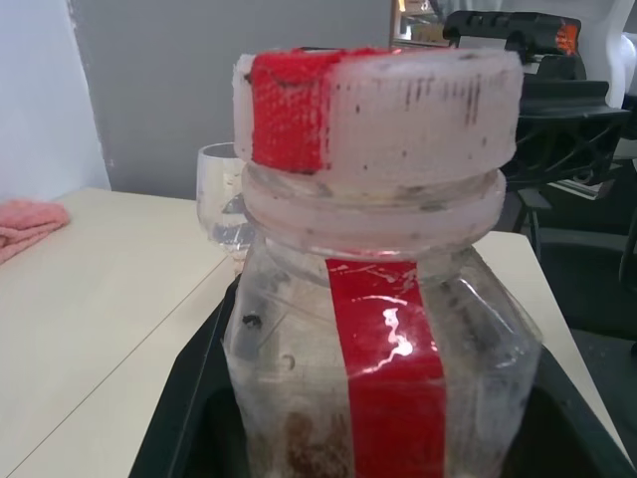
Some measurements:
### At what distance from the camera does the spot at pixel column 76, row 175 appear?
733 millimetres

### How far does the spot at pixel column 177, row 380 lie from the point of view of this shot?
63 millimetres

### What's the range from the camera to the spot at pixel column 109, row 118?
738 millimetres

### Say how far the spot at pixel column 590, row 58 is from the spot at pixel column 76, row 175.
820 millimetres

### In this picture, how far from the camera is the spot at pixel column 46, row 427?
283 millimetres

### Camera distance of the spot at pixel column 590, row 58?
124 millimetres

### distance from camera to the spot at pixel column 140, row 374?
328 millimetres

### the depth at the spot at pixel column 573, row 39?
122 millimetres

